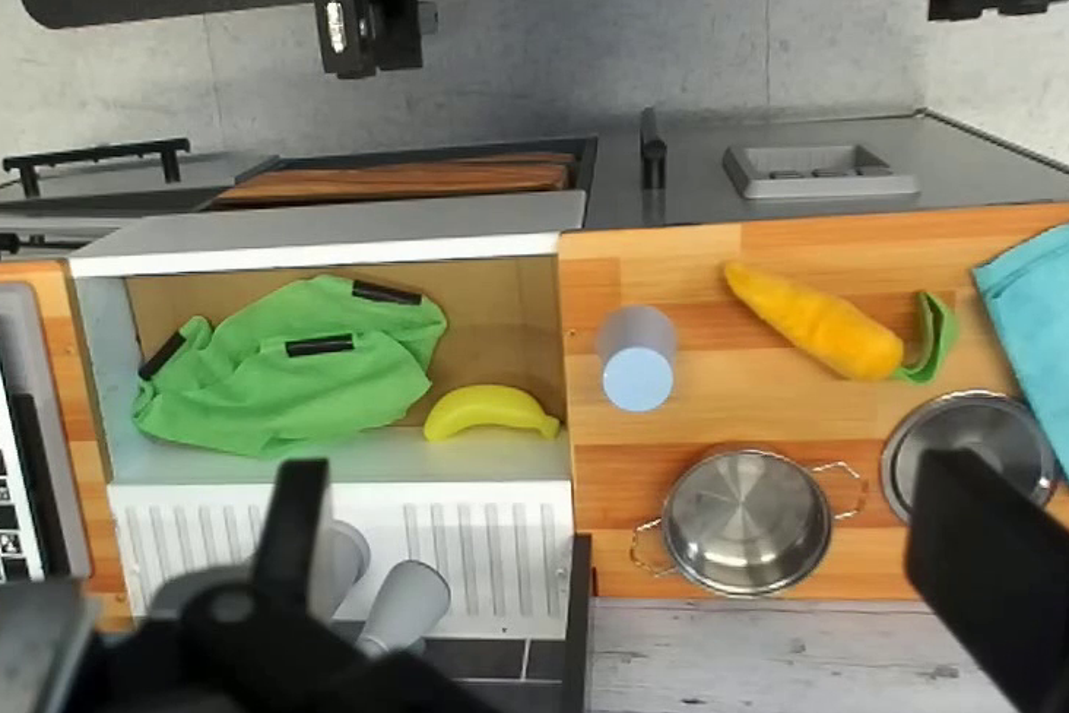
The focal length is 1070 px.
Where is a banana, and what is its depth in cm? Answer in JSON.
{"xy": [489, 409], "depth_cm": 78.0}
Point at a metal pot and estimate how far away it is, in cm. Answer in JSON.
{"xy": [745, 519], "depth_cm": 67.9}
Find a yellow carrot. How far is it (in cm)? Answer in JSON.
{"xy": [817, 325], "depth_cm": 59.4}
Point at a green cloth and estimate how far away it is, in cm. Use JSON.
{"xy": [300, 367], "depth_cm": 78.2}
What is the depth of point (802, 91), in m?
1.121
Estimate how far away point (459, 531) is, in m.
0.730
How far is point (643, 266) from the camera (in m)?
0.638
